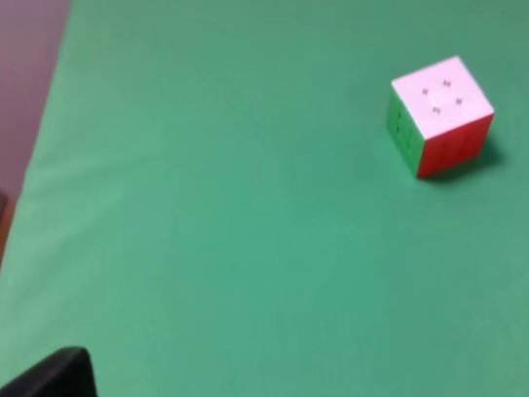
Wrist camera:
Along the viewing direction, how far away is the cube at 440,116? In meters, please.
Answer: 0.412 m
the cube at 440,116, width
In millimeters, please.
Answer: 74 mm
